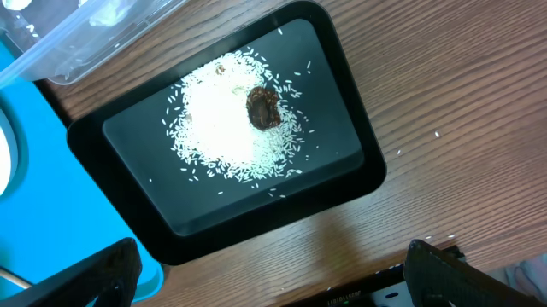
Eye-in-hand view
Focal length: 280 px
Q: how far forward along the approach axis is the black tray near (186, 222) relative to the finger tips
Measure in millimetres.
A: That'd be 202 mm.
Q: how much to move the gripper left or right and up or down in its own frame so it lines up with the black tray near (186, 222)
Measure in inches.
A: Move 4.2 in left and 5.9 in down.
